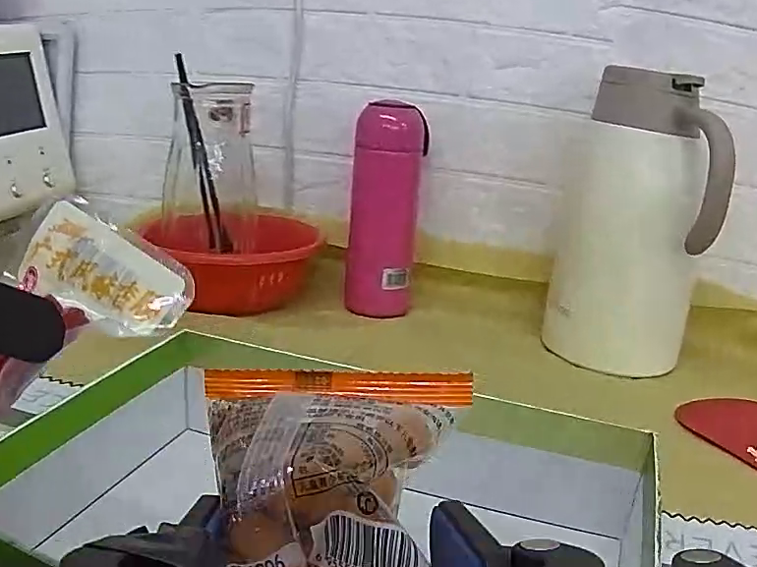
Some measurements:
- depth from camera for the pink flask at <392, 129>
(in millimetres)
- 641 mm
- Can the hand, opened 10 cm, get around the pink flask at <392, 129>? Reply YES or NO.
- YES
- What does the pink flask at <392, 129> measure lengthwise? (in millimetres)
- 202 mm
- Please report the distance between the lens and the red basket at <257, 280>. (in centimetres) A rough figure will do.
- 65 cm
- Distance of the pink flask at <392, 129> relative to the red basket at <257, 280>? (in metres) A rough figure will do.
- 0.18 m
